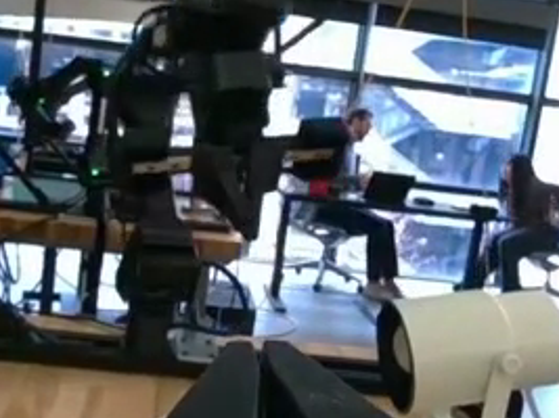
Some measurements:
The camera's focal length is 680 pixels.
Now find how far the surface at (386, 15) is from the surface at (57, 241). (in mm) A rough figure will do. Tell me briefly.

Somewhere around 3347mm.

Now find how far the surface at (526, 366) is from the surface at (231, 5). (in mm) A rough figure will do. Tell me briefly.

Somewhere around 400mm.

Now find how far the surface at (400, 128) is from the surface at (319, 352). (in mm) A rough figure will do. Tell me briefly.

Somewhere around 3834mm.

